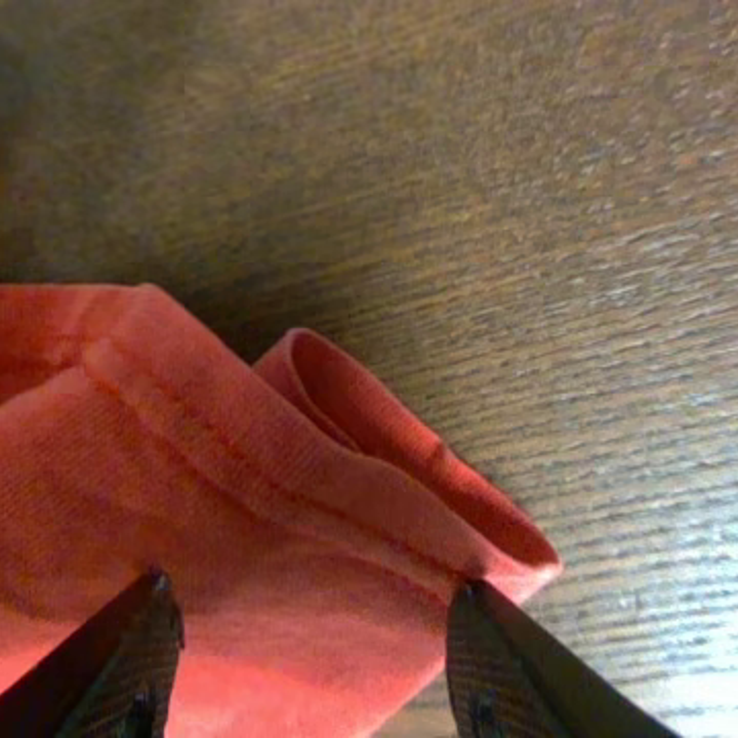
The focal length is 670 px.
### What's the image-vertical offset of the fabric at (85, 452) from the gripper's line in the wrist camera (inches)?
0.7 in up

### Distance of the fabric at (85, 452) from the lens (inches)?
4.0 in

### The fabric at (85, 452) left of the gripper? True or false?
true

